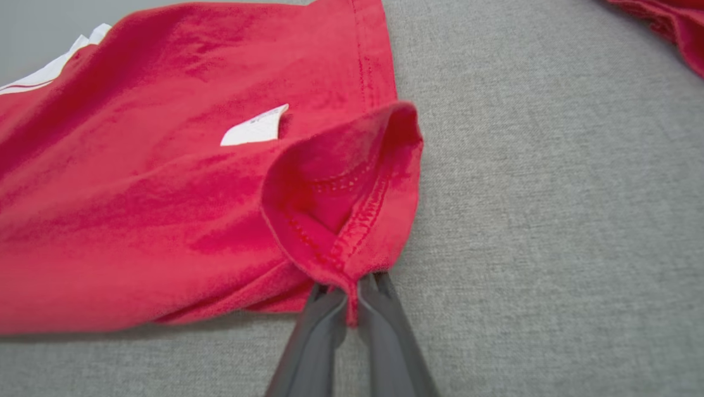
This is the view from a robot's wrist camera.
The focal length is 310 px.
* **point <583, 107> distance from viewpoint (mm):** 140
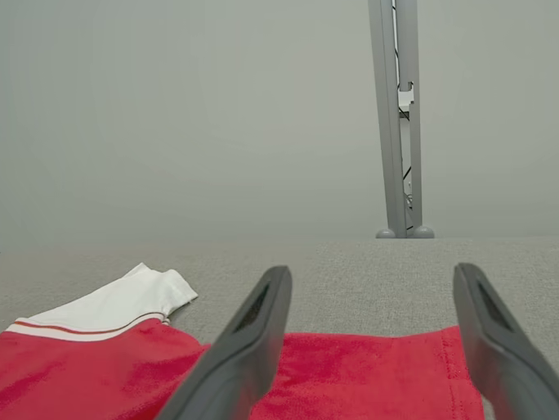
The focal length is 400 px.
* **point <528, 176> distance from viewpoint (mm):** 626
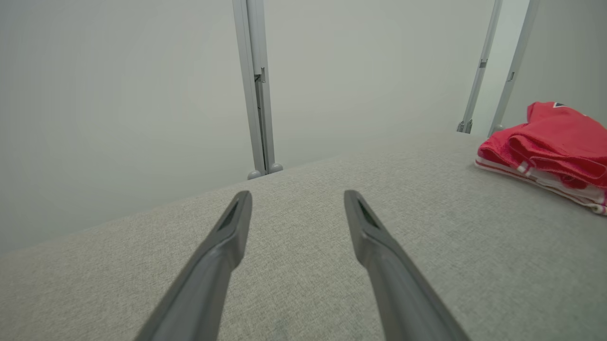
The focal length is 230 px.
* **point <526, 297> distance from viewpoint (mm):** 170
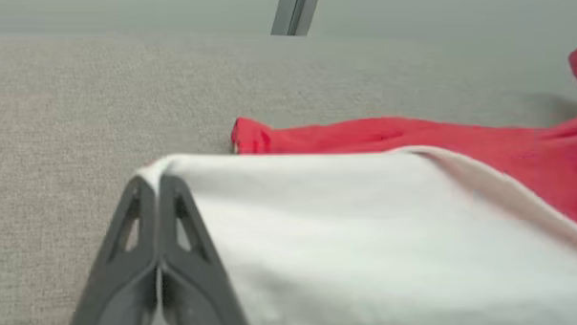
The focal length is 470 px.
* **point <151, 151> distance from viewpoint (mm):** 245
